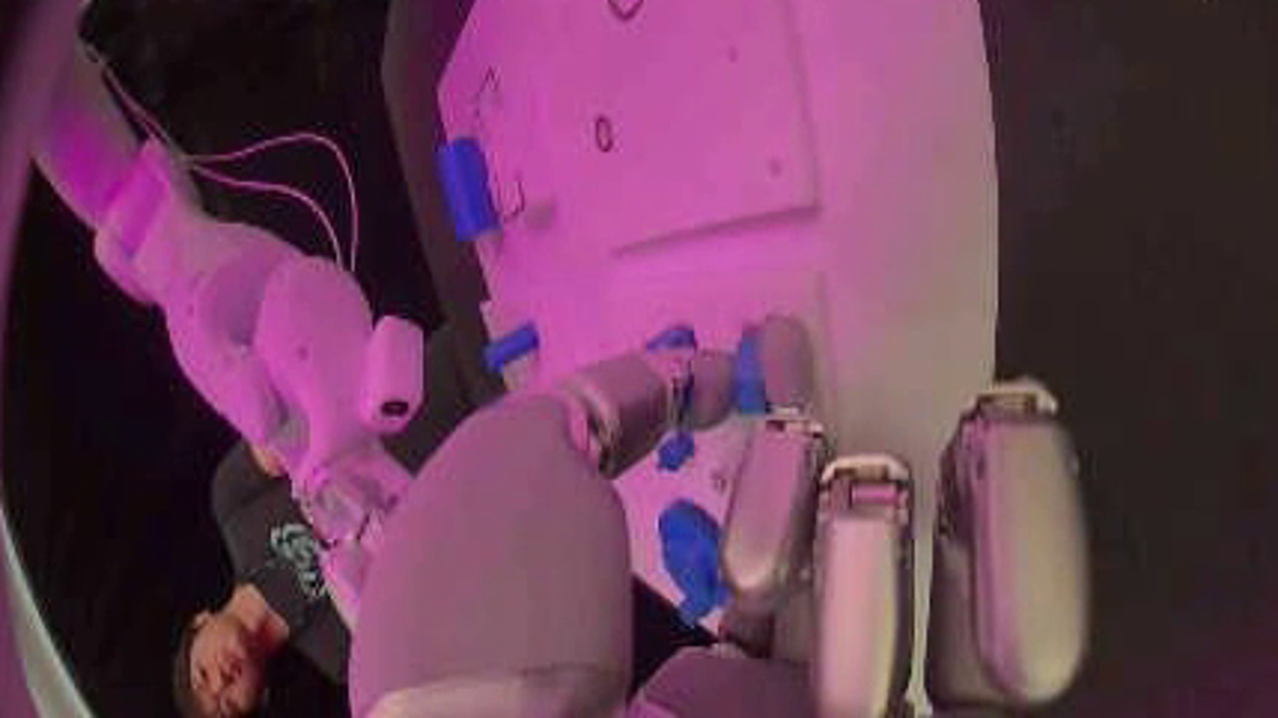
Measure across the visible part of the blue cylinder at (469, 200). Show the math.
Real span ≈ 6.0 cm
Opposite edges: (456, 138), (477, 234)
Span in the image = √((477 − 456)² + (234 − 138)²) = 98 px
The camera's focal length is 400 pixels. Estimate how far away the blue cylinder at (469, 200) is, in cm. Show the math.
Distance from the camera = focal length × real span / span in the image = 400 × 6.0 / 98 = 24.5 cm
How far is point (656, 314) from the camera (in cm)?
17.3
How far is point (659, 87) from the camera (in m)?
0.12
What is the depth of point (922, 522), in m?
0.12
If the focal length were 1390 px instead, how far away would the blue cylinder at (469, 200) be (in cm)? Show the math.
Distance from the camera = focal length × real span / span in the image = 1390 × 6.0 / 98 = 85.1 cm
